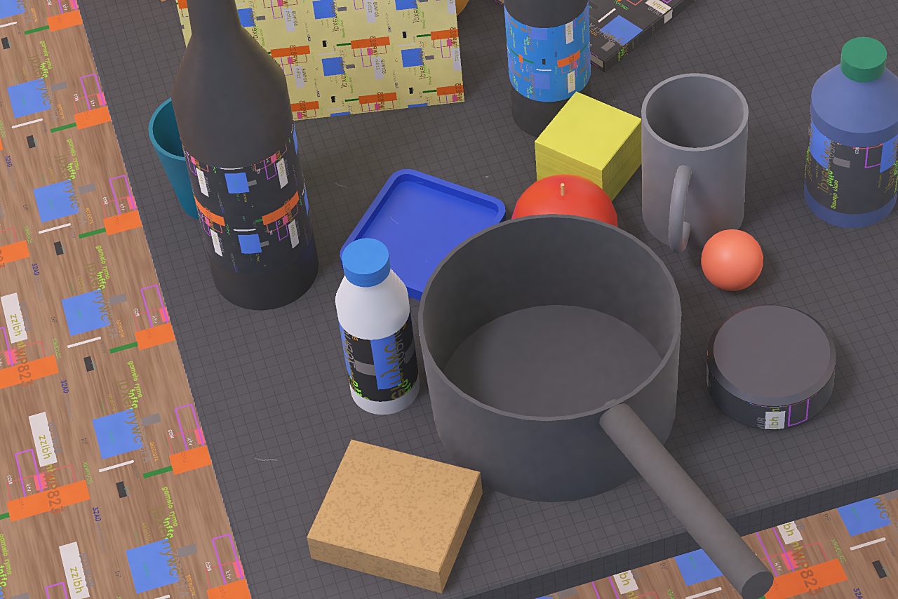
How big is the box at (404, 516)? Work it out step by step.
True size ≈ 9.4 cm
Opposite edges: (326, 496), (465, 533)
Size in pixels = √((465 - 326)² + (533 - 496)²) = 144 px
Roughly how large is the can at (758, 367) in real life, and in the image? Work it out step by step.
True size ≈ 8.4 cm
Opposite edges: (707, 367), (835, 367)
Size in pixels = 835 - 707 = 128 px
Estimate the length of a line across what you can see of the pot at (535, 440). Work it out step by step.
True size ≈ 15.0 cm
Opposite edges: (460, 466), (676, 394)
Size in pixels = √((676 - 460)² + (466 - 394)²) = 228 px
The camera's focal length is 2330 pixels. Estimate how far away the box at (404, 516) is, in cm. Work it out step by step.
Distance from the camera = focal length × true size / size in pixels = 2330 × 9.4 / 144 = 152.1 cm
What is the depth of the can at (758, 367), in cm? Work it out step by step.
Distance from the camera = focal length × true size / size in pixels = 2330 × 8.4 / 128 = 152.9 cm
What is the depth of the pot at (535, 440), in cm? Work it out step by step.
Distance from the camera = focal length × true size / size in pixels = 2330 × 15.0 / 228 = 153.3 cm
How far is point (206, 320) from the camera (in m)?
1.639
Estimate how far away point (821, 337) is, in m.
1.549
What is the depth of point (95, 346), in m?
2.836
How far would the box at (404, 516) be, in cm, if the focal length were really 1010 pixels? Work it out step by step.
Distance from the camera = focal length × true size / size in pixels = 1010 × 9.4 / 144 = 65.9 cm
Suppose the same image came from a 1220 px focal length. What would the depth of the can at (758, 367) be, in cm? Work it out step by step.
Distance from the camera = focal length × true size / size in pixels = 1220 × 8.4 / 128 = 80.1 cm
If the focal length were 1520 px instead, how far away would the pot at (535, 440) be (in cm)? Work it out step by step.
Distance from the camera = focal length × true size / size in pixels = 1520 × 15.0 / 228 = 100.0 cm
